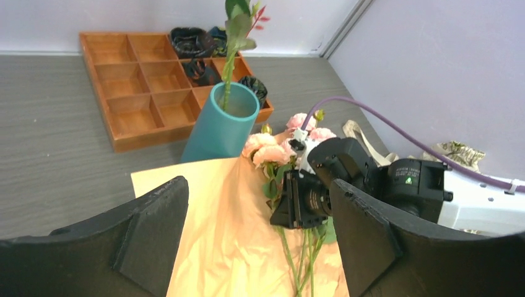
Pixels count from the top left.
the vase seen at <221, 131> left/right from fingers = left by 5.4 centimeters
the paper seen at <230, 262> distance along gripper axis = 5.8 centimeters
measured depth of the vase seen at <221, 131> = 36.6 centimeters
